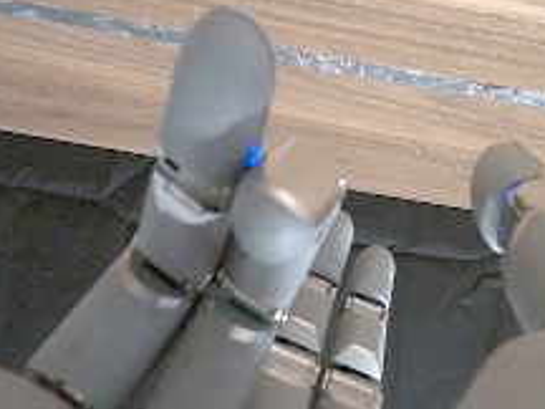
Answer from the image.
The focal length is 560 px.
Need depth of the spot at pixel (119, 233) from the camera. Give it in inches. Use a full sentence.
The spot at pixel (119, 233) appears at a camera distance of 22.3 inches.
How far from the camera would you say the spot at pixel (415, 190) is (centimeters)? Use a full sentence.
The estimated depth of the spot at pixel (415, 190) from the camera is 54.4 centimeters.
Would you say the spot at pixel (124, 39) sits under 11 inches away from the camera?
No.
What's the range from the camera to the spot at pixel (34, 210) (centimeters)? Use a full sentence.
In this image, the depth of the spot at pixel (34, 210) is roughly 57.0 centimeters.
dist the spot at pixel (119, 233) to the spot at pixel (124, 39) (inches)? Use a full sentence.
Measured in 3D, the distance from the spot at pixel (119, 233) to the spot at pixel (124, 39) is 9.8 inches.
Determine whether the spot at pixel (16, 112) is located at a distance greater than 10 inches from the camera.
Yes.
